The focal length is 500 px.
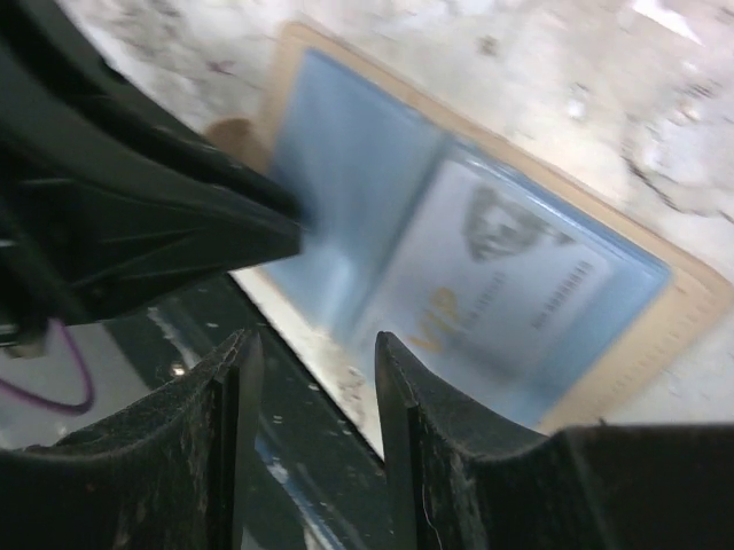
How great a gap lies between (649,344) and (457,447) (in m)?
0.10

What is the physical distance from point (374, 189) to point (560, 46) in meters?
0.07

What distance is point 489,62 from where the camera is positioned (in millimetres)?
146

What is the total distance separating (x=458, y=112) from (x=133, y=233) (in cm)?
10.7

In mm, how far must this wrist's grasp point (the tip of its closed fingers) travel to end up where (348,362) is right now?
66

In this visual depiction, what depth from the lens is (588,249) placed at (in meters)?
0.14

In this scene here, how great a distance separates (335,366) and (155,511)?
0.509 feet

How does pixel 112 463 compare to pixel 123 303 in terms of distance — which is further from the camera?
pixel 123 303

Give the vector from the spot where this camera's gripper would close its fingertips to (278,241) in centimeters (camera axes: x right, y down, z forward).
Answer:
(-1.6, -3.2, 2.7)

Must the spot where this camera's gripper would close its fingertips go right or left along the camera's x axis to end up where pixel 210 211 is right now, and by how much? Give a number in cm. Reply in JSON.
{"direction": "left", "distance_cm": 3.4}

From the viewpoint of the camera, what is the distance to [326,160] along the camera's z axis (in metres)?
0.19

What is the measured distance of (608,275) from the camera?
0.14 meters

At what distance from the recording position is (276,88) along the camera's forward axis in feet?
0.63

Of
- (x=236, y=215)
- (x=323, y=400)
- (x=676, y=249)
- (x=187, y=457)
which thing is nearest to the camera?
(x=187, y=457)

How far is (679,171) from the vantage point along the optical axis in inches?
5.05

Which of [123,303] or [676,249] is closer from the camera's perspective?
[676,249]

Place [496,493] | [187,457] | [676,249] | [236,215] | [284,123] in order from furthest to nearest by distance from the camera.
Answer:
[284,123] → [236,215] → [676,249] → [187,457] → [496,493]

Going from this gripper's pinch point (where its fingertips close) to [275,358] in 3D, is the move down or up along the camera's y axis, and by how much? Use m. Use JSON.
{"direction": "down", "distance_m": 0.021}

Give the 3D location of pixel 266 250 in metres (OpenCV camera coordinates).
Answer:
(-0.036, -0.009, 0.177)

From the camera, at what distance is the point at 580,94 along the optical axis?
135 mm

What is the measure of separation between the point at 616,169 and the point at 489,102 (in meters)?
0.04

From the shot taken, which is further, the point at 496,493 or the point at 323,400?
the point at 323,400

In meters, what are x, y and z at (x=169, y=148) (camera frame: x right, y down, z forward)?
(-0.062, -0.040, 0.153)

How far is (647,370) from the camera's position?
14.6cm

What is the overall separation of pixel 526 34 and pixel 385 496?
188 millimetres

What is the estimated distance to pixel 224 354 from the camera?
0.390 feet

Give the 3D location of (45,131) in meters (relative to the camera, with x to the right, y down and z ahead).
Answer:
(-0.074, -0.033, 0.109)
